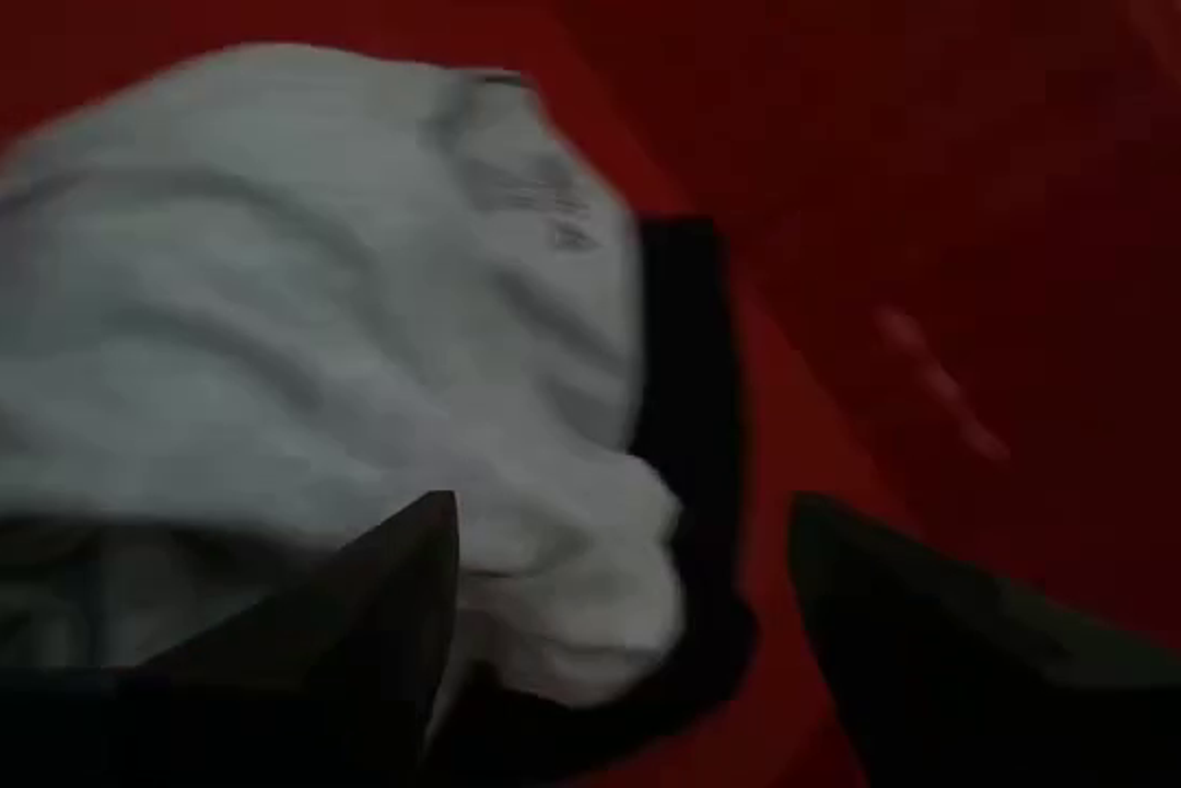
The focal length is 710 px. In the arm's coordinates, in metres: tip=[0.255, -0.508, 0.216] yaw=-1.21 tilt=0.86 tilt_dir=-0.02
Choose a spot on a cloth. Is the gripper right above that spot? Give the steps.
Cloth: pixel (272, 318)
Where the gripper would land: (521, 568)
Offset right in the image ~ -0.056 m
Offset up in the image ~ 0.040 m
Image right, in the arm's axes = (cos(yaw), sin(yaw)) = (cos(-1.21), sin(-1.21)) = (0.353, -0.936)
Image up, in the arm's axes = (-sin(yaw), cos(yaw)) = (0.936, 0.353)
Move = offset right * image right + offset up * image up = -0.056 * (0.353, -0.936) + 0.040 * (0.936, 0.353) = (0.018, 0.067) m
New position = tip + move = (0.255, -0.508) + (0.018, 0.067) = (0.273, -0.441) m
Length of the move = sqrt(0.018**2 + 0.067**2) = 0.069 m
Lined up (within 0.02 m)? 0.069 >= 0.02, so no
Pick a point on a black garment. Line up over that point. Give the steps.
Black garment: pixel (683, 441)
Where the gripper would land: (521, 568)
Offset right in the image ~ 0.088 m
Offset up in the image ~ 0.066 m
Image right, in the arm's axes = (cos(yaw), sin(yaw)) = (cos(-1.21), sin(-1.21)) = (0.353, -0.936)
Image up, in the arm's axes = (-sin(yaw), cos(yaw)) = (0.936, 0.353)
Move = offset right * image right + offset up * image up = 0.088 * (0.353, -0.936) + 0.066 * (0.936, 0.353) = (0.093, -0.059) m
New position = tip + move = (0.255, -0.508) + (0.093, -0.059) = (0.348, -0.567) m
Length of the move = sqrt(0.093**2 + (-0.059)**2) = 0.110 m
Lined up to begin with (within 0.02 m)? 0.110 >= 0.02, so no
